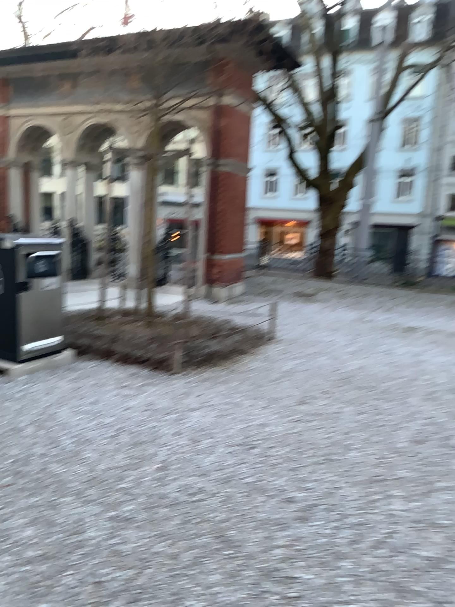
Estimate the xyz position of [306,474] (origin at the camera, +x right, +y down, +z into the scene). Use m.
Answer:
(0.51, 1.14, 3.24)

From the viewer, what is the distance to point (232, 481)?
3096 millimetres

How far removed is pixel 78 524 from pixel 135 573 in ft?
1.61

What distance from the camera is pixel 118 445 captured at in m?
3.51

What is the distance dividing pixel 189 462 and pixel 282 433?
0.87 metres

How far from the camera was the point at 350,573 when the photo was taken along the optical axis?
2299 millimetres

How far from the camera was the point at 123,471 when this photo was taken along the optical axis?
3.14 m

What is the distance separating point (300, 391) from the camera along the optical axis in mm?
4922

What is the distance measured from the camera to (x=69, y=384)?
4.78 meters

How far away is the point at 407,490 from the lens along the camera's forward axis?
3096 mm

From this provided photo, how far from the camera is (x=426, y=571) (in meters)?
2.34

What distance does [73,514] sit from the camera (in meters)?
2.66

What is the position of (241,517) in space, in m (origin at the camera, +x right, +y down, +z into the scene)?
(0.08, 1.19, 2.71)

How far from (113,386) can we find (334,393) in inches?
83.9

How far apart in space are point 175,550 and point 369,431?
2107mm

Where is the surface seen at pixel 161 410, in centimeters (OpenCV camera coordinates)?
(-56, 96, 427)
